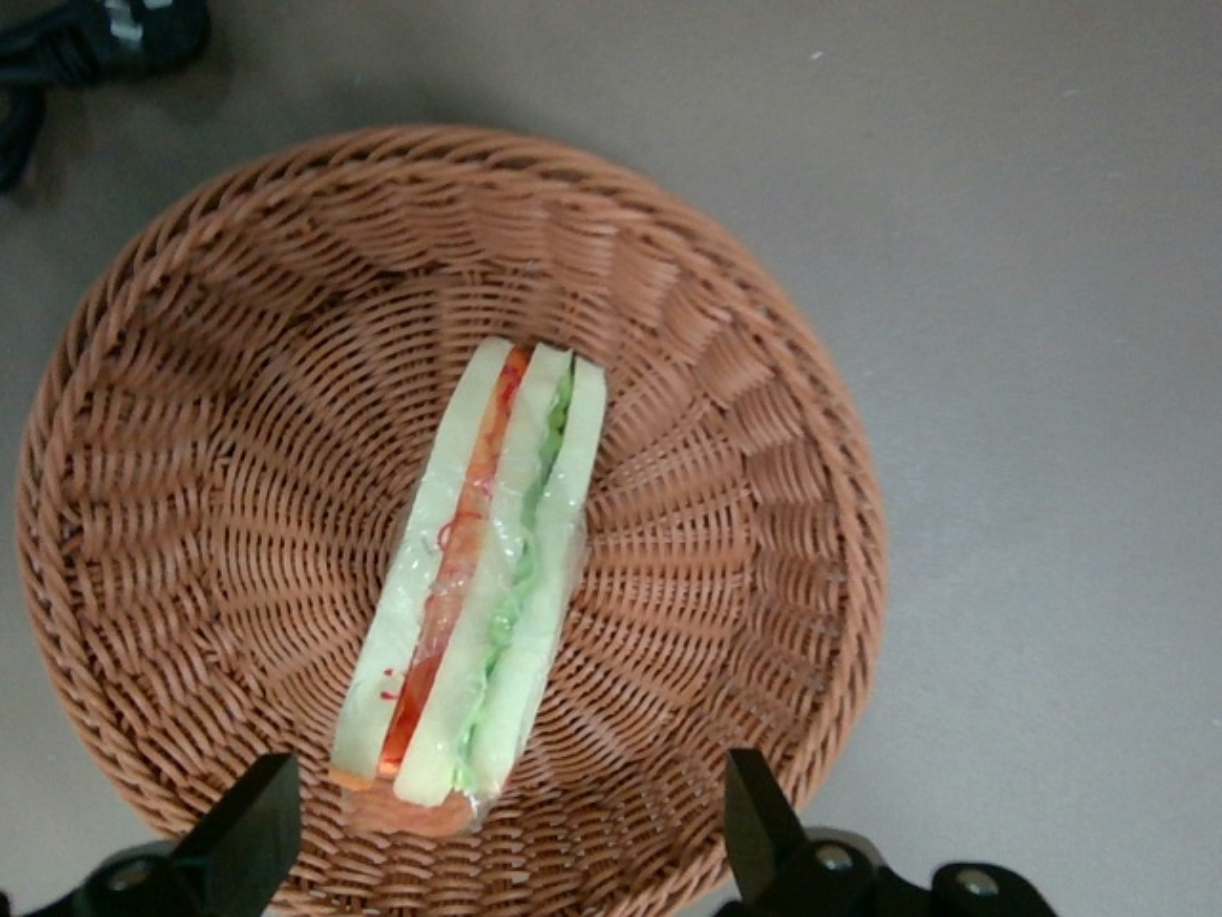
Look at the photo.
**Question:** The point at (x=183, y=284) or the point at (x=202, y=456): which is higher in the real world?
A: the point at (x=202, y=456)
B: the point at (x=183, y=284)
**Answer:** B

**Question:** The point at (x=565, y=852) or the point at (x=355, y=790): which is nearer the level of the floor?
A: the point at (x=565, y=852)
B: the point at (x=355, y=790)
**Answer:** A

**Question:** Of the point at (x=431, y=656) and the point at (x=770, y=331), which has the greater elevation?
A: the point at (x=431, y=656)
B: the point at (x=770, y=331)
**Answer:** A

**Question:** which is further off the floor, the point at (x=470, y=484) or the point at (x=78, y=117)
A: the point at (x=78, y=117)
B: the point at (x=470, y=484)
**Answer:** B

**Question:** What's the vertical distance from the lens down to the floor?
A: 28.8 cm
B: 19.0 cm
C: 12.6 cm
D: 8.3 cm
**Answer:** A

